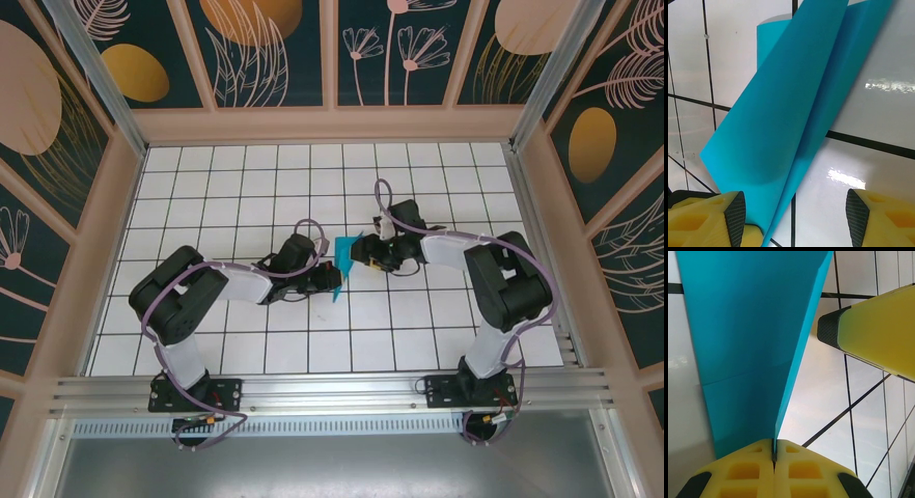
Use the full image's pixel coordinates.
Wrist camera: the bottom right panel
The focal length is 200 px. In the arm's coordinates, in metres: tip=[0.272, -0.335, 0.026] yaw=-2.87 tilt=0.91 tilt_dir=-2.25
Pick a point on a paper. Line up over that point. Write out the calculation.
Paper: pixel (747, 328)
Spot straight below the gripper: (750, 441)
Error right in the image ≈ -0.012 m
Error up in the image ≈ 0.054 m
Image right, in the arm's axes = (cos(yaw), sin(yaw)) = (cos(-2.87), sin(-2.87)) = (-0.963, -0.268)
Image up, in the arm's axes = (-sin(yaw), cos(yaw)) = (0.268, -0.963)
Move = error right × image right + error up × image up = -0.012 × (-0.963, -0.268) + 0.054 × (0.268, -0.963) = (0.026, -0.049) m
New position = tip + move = (0.272, -0.335) + (0.026, -0.049) = (0.298, -0.384) m
Length of the move = √(0.026² + (-0.049)²) = 0.055 m
Lined up before the move (within 0.02 m)? 0.055 ≥ 0.02, so no
